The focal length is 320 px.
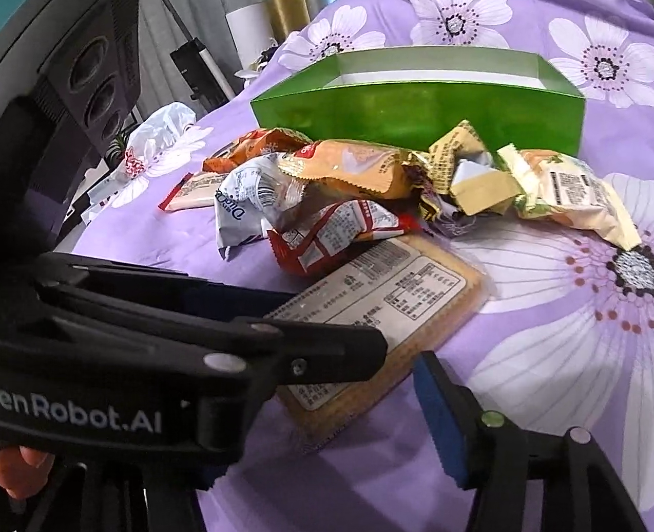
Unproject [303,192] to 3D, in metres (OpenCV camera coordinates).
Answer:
(-0.014, -0.045, 0.188)

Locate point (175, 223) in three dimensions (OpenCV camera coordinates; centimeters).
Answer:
(-13.5, -3.9, 25.6)

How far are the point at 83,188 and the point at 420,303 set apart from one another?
2213 mm

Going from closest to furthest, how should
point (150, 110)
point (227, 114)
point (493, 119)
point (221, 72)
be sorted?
point (493, 119)
point (227, 114)
point (221, 72)
point (150, 110)

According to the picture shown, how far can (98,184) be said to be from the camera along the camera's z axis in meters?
0.844

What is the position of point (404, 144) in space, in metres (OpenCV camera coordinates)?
(0.059, -0.094, 0.225)

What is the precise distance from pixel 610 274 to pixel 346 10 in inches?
29.23

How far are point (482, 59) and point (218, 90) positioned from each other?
1291 mm

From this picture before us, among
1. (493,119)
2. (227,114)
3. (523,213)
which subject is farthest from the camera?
(227,114)

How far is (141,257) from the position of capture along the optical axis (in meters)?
0.229

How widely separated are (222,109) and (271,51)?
33.4cm

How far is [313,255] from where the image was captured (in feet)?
0.530

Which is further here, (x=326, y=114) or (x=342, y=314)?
(x=326, y=114)

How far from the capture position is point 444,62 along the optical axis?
12.21 inches

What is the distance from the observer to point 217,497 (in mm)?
95

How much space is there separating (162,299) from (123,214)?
0.272 meters

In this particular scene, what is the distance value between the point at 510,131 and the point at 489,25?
1.481ft

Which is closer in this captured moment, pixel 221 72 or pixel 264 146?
pixel 264 146

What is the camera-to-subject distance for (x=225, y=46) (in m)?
1.204

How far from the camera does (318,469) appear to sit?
9.9 centimetres

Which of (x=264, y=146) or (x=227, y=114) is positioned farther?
(x=227, y=114)

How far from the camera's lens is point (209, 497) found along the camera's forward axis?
0.096 metres

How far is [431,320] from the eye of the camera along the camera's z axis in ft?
0.386
